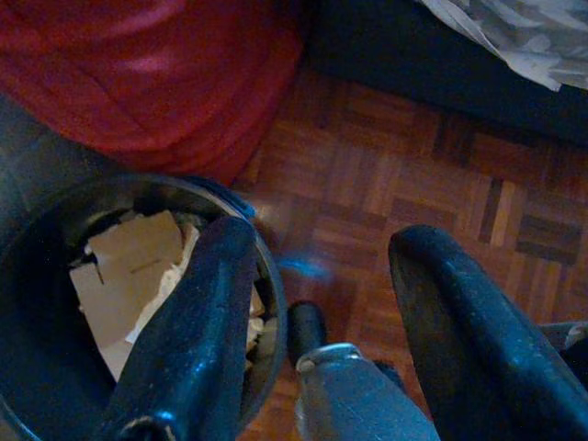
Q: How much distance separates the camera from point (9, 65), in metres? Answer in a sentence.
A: Point (9, 65) is at a depth of 0.237 m.
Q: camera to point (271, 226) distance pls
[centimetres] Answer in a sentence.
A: In camera coordinates, point (271, 226) has a depth of 66.2 cm.
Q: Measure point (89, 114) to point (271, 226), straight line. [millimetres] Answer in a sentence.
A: From point (89, 114) to point (271, 226) it is 394 mm.
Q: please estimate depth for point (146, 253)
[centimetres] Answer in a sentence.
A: From where the picture was taken, point (146, 253) is about 46.3 cm away.
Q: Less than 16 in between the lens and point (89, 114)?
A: yes
